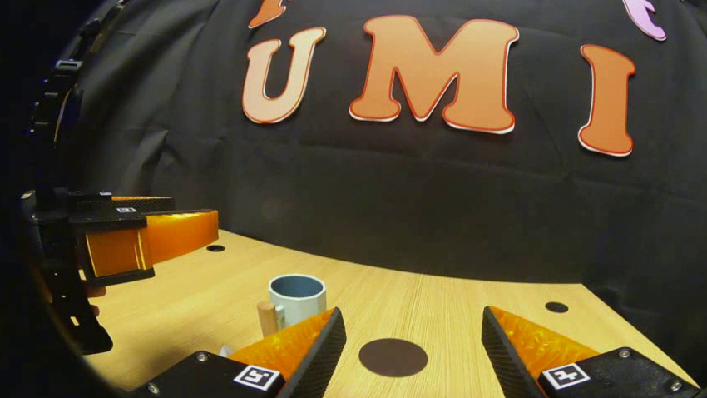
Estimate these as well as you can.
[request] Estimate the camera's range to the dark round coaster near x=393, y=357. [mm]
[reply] The dark round coaster near x=393, y=357 sits about 268 millimetres away.
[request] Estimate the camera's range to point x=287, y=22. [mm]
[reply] Point x=287, y=22 sits about 635 millimetres away.
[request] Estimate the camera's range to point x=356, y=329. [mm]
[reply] Point x=356, y=329 sits about 336 millimetres away.
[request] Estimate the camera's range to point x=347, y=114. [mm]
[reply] Point x=347, y=114 sits about 590 millimetres away.
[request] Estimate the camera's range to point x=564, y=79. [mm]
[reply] Point x=564, y=79 sits about 359 millimetres away.
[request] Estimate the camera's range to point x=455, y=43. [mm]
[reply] Point x=455, y=43 sits about 444 millimetres away.
